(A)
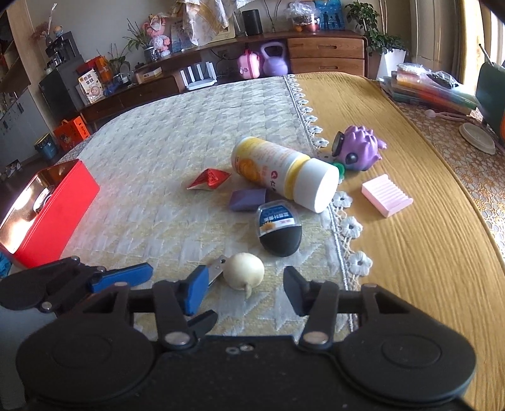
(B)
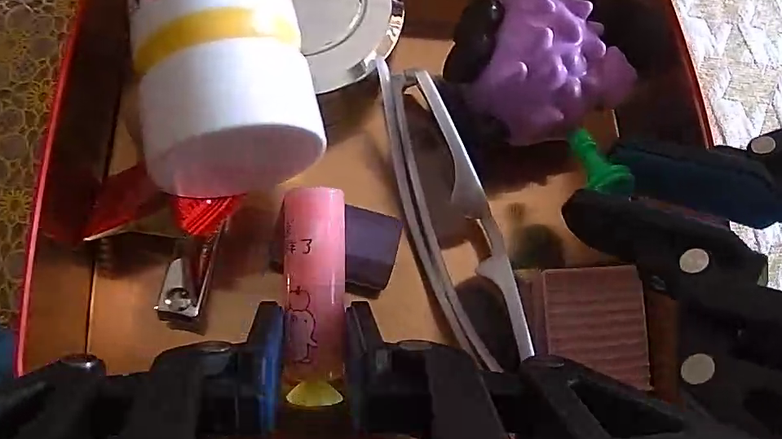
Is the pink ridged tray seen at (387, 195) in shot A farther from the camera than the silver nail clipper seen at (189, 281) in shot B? Yes
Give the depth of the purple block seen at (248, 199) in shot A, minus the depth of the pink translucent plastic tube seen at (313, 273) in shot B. 7.4 cm
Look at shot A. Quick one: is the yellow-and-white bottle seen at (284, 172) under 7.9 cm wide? Yes
